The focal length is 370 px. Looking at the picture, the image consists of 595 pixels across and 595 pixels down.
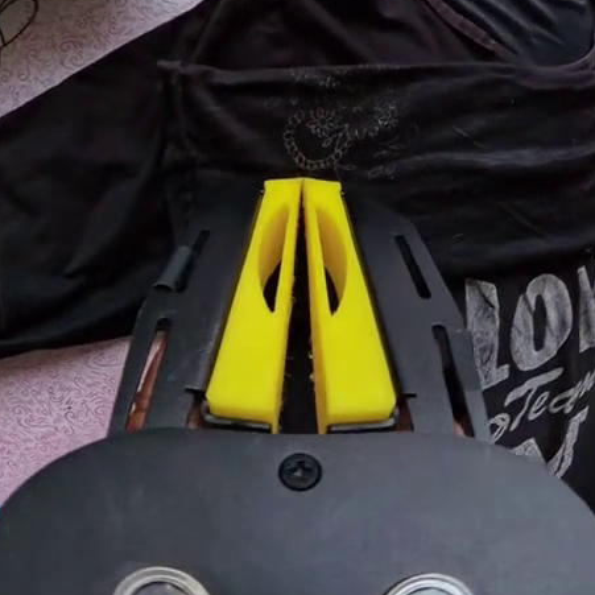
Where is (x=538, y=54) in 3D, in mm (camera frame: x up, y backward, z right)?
(192, -231, 215)

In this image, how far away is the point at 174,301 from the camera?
0.083 m

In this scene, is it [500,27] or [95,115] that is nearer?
[95,115]

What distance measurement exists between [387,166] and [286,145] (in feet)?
0.223

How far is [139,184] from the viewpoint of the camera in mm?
170

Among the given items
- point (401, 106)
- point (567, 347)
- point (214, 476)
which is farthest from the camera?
point (567, 347)

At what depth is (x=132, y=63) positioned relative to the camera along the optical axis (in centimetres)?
15.8

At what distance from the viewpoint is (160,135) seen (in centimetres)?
16.9

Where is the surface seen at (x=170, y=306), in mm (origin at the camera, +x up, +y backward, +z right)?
(-3, -82, -28)

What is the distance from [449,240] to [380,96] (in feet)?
0.355

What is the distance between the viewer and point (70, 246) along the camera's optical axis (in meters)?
0.168

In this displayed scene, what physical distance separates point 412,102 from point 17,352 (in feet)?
0.926

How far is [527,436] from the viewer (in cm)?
33.6

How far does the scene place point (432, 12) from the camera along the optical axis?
0.198 meters

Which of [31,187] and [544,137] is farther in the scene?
[544,137]

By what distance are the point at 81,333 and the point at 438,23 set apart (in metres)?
0.306

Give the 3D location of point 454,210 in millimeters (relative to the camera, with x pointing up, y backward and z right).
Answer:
(55, -237, 109)

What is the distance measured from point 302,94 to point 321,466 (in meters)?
0.187

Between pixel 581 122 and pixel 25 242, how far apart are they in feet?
1.424

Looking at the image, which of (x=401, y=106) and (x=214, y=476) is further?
(x=401, y=106)

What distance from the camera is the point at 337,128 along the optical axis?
7.76 inches

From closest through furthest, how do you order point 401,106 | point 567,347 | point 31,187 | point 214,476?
point 214,476 → point 31,187 → point 401,106 → point 567,347

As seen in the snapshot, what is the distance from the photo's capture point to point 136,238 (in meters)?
0.178
